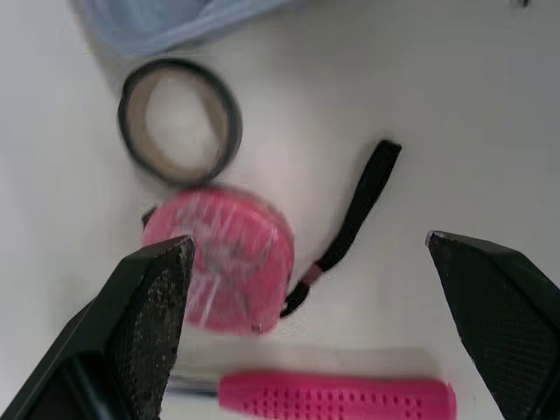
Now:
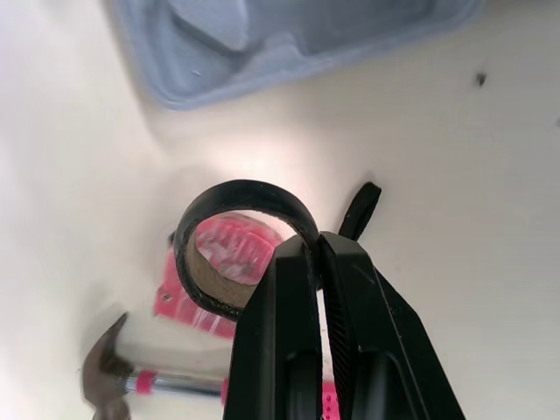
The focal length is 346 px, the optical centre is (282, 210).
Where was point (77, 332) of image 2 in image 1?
[52, 330]
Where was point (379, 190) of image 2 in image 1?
[398, 148]
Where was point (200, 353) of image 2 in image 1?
[192, 349]
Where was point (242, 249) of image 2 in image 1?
[229, 226]
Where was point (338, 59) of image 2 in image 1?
out of view
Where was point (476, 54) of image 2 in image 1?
out of view
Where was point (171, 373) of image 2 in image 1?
hidden
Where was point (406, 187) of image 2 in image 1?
[430, 141]
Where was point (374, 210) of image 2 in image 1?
[391, 171]
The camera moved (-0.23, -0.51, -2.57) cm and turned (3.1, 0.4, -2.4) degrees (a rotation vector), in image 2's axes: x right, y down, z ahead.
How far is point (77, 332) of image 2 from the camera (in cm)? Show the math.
Same point in image 1: (52, 330)
Lens distortion: small
Without the rotation = (52, 330) rotated by (-3.1, -0.4, 2.4) degrees = (39, 342)
Shift in x = 39 − 77 = -38 px
Pixels from centre = 39 − 282 = -243 px
Depth = (focal length × move right − pixels from centre × move ahead) ÷ shift = (346 × (-0.23) − (-243) × (-2.57)) ÷ (-38) = (-79.58 − 624.51) ÷ (-38) = -704.09 ÷ (-38) = 18.5 cm
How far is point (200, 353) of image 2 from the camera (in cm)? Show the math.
Same point in image 1: (192, 349)
Lens distortion: small
Without the rotation = (192, 349) rotated by (-3.1, -0.4, 2.4) degrees = (181, 367)
Shift in x = 181 − 200 = -19 px
Pixels from centre = 181 − 282 = -101 px
Depth = (focal length × move right − pixels from centre × move ahead) ÷ shift = (346 × (-0.23) − (-101) × (-2.57)) ÷ (-19) = (-79.58 − 259.57) ÷ (-19) = -339.15 ÷ (-19) = 17.8 cm
